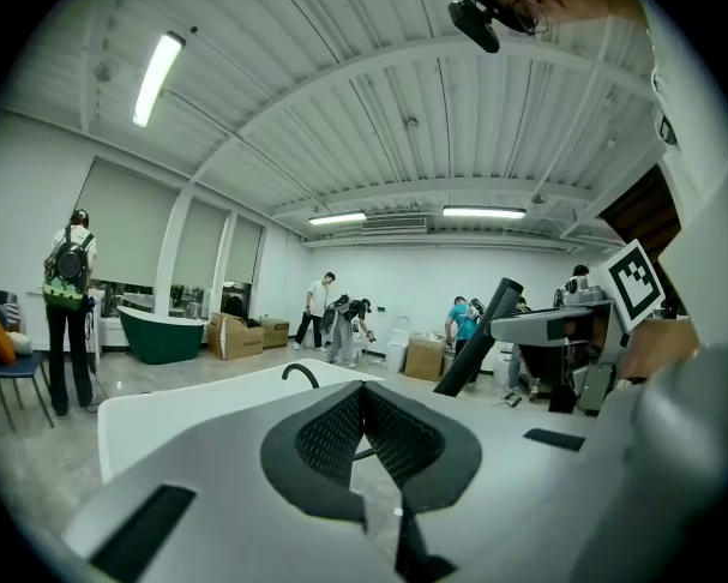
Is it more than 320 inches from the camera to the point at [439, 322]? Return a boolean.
false

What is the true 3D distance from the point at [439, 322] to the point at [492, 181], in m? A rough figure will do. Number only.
2.49

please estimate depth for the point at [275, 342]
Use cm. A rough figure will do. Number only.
319

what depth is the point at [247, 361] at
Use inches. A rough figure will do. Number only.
92

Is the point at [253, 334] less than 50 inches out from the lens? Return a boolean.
false

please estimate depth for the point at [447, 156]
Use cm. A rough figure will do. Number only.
168

